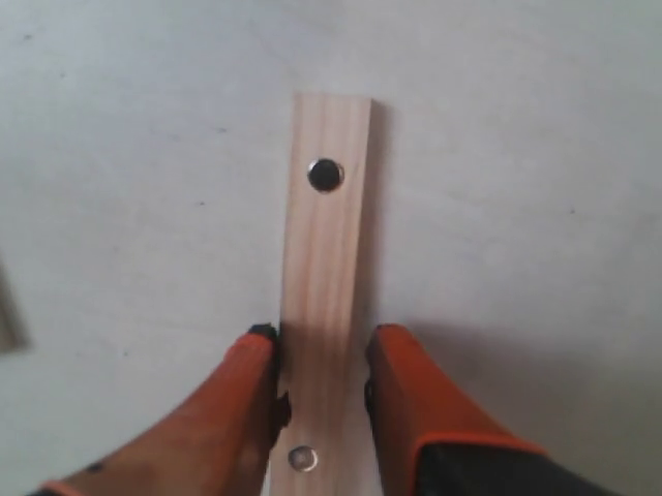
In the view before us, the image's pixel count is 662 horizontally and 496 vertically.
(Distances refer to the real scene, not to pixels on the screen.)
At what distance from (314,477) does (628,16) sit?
12.7 cm

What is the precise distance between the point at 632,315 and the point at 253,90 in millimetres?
106

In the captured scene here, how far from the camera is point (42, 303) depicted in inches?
5.22

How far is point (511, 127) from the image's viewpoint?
0.115 metres

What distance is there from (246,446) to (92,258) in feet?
0.240

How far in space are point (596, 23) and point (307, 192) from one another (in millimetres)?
71

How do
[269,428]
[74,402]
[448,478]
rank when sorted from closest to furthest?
[448,478] → [269,428] → [74,402]

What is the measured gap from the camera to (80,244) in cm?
12.8

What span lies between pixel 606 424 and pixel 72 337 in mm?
141

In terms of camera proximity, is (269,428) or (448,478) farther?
(269,428)

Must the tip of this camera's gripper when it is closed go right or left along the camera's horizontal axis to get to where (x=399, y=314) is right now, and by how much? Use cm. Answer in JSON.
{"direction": "right", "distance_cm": 1.8}

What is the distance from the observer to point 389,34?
11.2cm

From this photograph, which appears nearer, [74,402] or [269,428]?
[269,428]

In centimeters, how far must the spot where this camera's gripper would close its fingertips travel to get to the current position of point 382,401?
1.9

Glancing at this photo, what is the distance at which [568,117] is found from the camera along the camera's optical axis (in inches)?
4.49

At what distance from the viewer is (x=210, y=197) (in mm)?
124

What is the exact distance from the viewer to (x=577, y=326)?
0.127 meters

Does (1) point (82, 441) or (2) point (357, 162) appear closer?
(2) point (357, 162)

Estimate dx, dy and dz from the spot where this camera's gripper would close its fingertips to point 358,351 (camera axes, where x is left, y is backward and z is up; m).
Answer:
(-0.008, -0.011, 0.000)

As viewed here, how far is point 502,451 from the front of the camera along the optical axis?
0.070 m

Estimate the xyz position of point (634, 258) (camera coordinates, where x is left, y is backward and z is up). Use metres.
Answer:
(-0.072, -0.122, -0.008)

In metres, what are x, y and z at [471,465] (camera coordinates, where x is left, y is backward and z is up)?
(-0.018, -0.066, -0.031)

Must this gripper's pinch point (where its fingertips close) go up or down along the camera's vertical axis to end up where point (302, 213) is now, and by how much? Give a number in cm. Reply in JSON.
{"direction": "up", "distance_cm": 3.5}

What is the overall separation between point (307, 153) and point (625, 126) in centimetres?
7.1

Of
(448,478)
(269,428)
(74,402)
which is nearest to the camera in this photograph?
(448,478)

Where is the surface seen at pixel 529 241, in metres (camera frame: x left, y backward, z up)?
(-0.048, -0.122, -0.003)

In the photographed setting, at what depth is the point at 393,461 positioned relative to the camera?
9.5 centimetres
